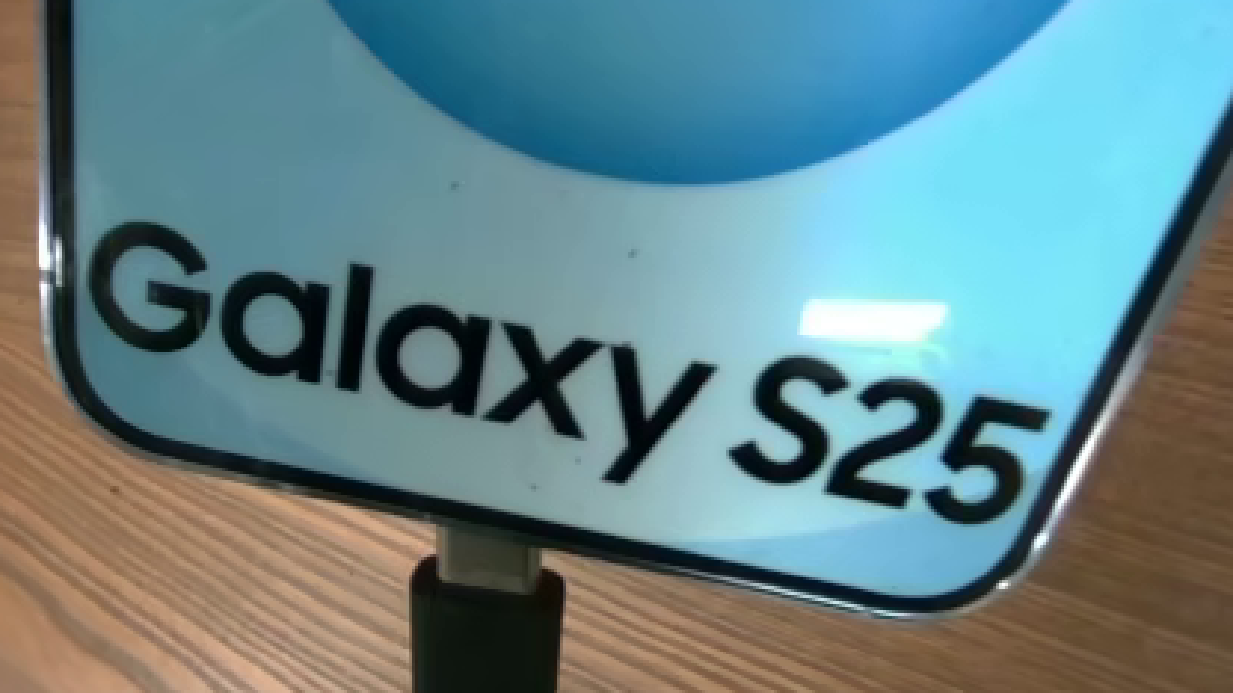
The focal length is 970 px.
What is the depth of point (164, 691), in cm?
41.5
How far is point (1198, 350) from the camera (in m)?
0.257
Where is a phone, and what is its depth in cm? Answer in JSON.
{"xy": [644, 262], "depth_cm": 5.8}
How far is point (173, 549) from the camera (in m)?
0.420
